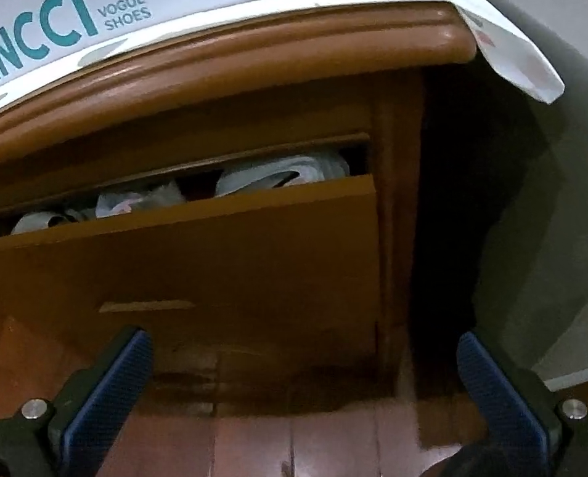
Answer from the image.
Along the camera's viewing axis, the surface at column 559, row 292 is 0.215m out.
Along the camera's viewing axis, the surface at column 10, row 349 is 0.639m out.
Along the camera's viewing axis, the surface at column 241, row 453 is 0.462m out.
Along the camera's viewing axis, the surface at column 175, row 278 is 0.260m out.
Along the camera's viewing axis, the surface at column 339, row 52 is 0.138m out.
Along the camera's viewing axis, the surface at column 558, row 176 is 0.201m out.
